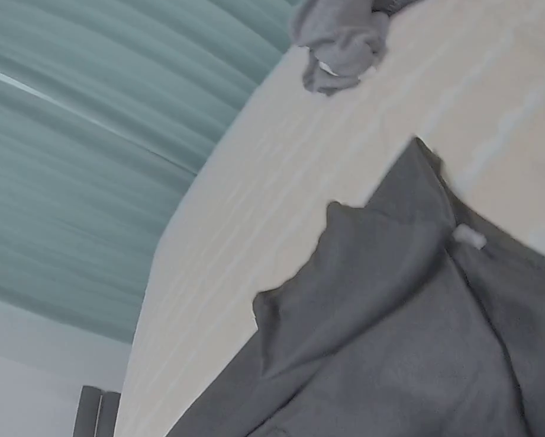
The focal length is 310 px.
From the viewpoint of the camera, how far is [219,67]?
5.172ft

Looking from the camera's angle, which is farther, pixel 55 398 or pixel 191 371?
pixel 55 398

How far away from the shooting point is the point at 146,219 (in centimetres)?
196.9

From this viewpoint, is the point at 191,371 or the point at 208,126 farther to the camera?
the point at 208,126

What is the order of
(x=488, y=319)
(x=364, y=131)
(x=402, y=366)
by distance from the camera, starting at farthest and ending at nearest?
(x=364, y=131) → (x=402, y=366) → (x=488, y=319)

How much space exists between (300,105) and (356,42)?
21.2 cm

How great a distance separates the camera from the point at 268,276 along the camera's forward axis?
13.51 inches

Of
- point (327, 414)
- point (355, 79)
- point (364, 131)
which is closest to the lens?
point (327, 414)

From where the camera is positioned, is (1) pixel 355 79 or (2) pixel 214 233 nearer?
(1) pixel 355 79

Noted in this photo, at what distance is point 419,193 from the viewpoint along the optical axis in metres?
0.200

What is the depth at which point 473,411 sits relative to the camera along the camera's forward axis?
0.310 feet

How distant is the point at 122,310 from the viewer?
2.329 meters

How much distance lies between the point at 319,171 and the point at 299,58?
676 millimetres

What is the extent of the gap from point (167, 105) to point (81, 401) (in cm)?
200.4

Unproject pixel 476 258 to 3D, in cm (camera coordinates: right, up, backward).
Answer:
(10.9, -1.6, -14.2)

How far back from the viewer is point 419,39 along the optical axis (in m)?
0.350

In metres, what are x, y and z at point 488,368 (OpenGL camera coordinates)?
(0.093, -0.060, -0.100)

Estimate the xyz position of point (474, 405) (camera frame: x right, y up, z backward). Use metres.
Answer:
(0.086, -0.076, -0.096)

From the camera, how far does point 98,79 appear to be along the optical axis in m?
1.533

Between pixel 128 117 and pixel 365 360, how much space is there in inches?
71.89

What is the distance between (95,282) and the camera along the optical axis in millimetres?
2166

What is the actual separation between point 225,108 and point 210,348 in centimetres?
150.3

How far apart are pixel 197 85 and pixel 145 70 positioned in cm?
27.9
